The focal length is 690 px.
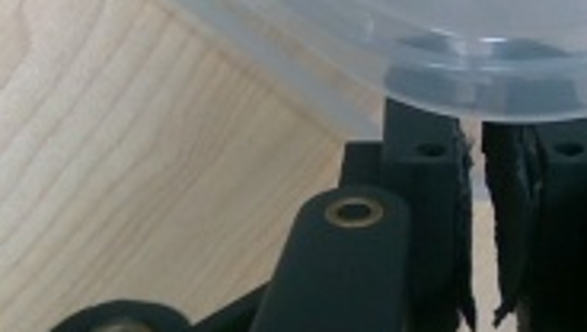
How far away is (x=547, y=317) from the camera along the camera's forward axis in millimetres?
85

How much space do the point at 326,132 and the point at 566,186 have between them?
6.31 inches

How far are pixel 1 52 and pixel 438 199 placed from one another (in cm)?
20.2

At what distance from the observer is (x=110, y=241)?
240 mm

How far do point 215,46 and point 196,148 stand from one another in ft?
0.12

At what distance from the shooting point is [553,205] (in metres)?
0.08

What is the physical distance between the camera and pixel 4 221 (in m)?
0.24

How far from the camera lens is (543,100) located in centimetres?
9.6

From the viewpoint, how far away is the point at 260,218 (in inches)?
9.33

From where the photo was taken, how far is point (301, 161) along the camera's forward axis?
237 mm

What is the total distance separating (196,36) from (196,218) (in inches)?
2.42

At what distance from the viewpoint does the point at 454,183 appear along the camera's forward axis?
0.280 feet

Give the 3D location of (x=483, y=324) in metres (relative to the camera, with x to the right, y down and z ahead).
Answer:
(0.065, 0.054, 0.231)

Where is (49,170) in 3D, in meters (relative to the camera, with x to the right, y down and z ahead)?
(-0.078, 0.001, 0.243)

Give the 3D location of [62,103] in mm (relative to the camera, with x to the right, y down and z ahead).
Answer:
(-75, -21, 244)

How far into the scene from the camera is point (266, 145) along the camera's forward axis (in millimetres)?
238
